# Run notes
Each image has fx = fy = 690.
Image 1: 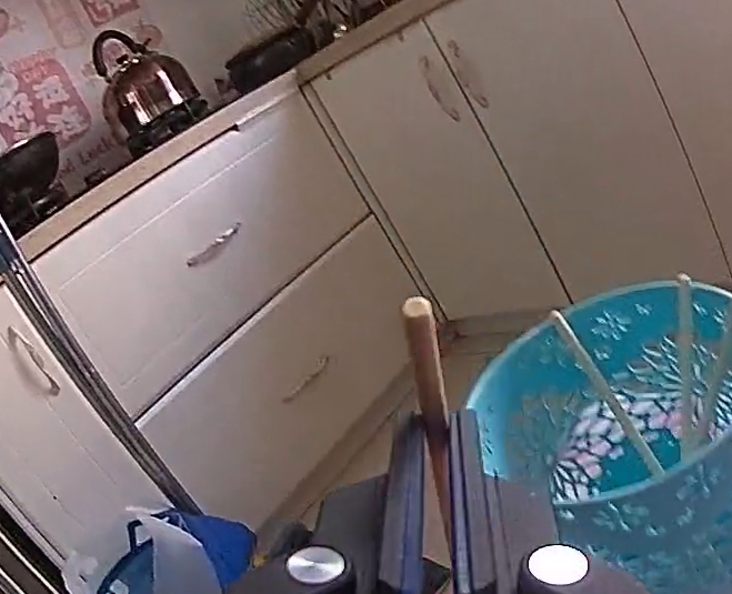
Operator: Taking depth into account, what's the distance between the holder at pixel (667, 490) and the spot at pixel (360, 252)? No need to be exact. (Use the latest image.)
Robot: Looks like 1.4 meters.
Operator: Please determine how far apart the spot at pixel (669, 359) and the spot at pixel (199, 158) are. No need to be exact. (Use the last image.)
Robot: I'd say 1.2 meters.
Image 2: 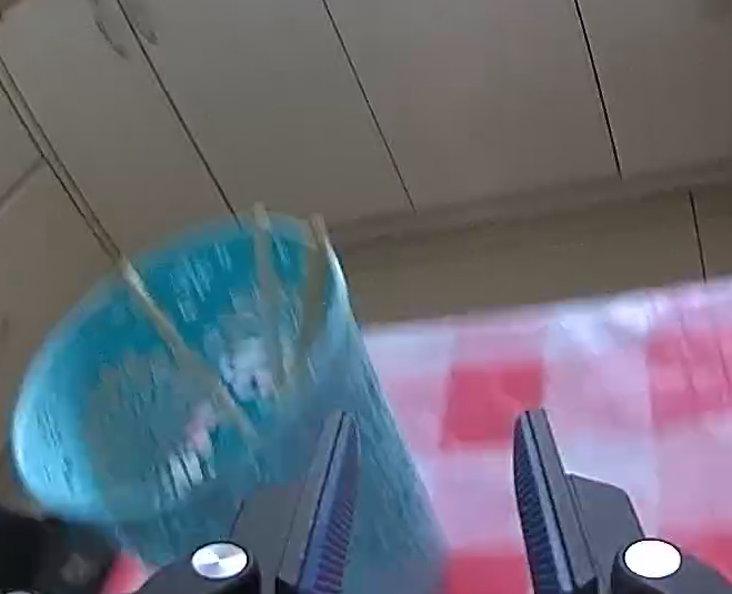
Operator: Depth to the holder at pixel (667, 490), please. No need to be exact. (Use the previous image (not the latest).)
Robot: About 0.2 meters.
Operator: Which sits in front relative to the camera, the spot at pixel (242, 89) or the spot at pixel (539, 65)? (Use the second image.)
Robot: The spot at pixel (539, 65), by the look of it.
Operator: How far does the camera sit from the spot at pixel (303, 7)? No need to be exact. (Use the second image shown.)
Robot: Estimated at 1.0 meters.
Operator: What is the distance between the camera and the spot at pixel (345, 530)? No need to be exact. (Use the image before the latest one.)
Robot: Roughly 0.1 meters from the viewpoint.
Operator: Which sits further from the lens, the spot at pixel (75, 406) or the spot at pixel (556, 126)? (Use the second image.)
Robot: It would be the spot at pixel (556, 126).
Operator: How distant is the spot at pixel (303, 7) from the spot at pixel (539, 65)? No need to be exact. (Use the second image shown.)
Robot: That's roughly 0.4 meters.
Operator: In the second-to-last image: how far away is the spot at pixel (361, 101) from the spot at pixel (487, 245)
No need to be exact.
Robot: 0.4 meters or so.
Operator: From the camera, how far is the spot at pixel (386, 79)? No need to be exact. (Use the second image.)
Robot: Looks like 1.1 meters.
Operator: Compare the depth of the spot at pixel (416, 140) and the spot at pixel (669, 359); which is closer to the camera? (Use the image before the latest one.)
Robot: The spot at pixel (669, 359) is nearer the lens.
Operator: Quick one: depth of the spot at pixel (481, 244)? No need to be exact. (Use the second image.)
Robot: About 1.2 meters from the camera.
